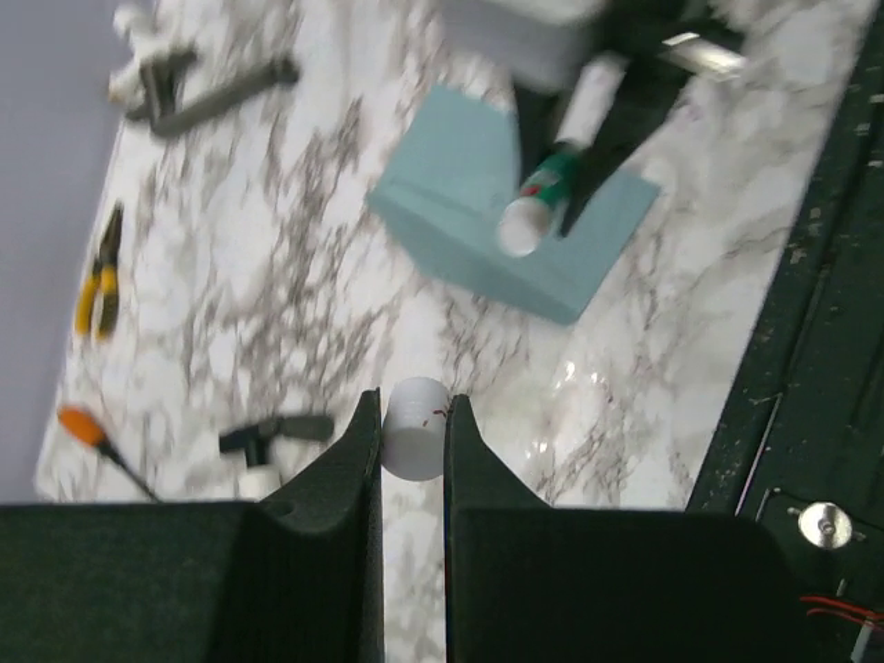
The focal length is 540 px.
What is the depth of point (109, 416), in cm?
63.0
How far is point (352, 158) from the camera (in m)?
0.508
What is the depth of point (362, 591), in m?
0.079
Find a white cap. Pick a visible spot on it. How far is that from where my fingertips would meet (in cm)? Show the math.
Where the fingertips would meet: at (422, 407), depth ≈ 14.9 cm
White cap: at (526, 221), depth ≈ 21.0 cm
Ahead = object depth − fingertip depth = 21.0 − 14.9 = 6.1 cm
Right of the fingertips ≈ 3.8 cm
Down from the fingertips ≈ -6.4 cm
Distance = √(ahead² + right² + down²) = √(6.1² + 3.8² + (-6.4)²) = 9.6 cm
